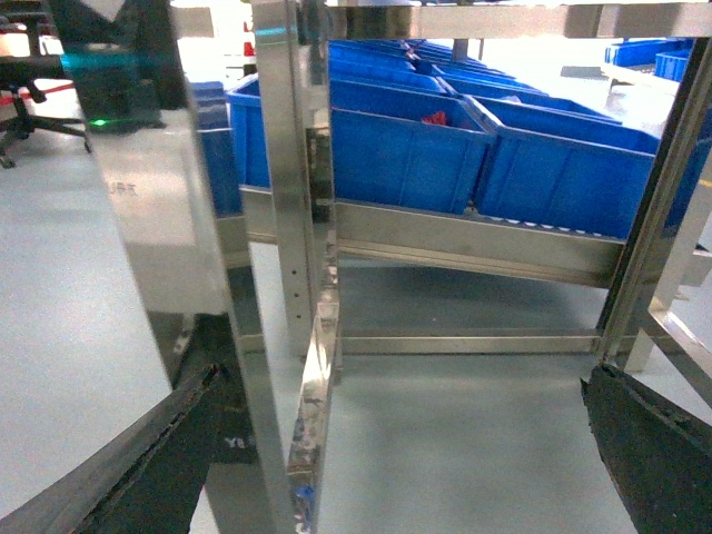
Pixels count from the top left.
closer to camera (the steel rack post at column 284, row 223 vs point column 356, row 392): the steel rack post at column 284, row 223
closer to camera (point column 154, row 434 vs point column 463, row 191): point column 154, row 434
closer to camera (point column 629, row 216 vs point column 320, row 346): point column 320, row 346
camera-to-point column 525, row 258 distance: 864 millimetres
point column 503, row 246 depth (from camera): 851 millimetres
